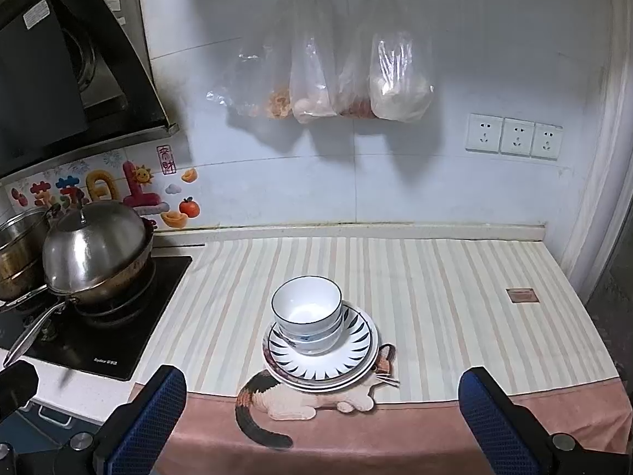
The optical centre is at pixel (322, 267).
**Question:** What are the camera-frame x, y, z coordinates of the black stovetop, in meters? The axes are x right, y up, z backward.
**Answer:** (-0.590, -0.170, -0.619)

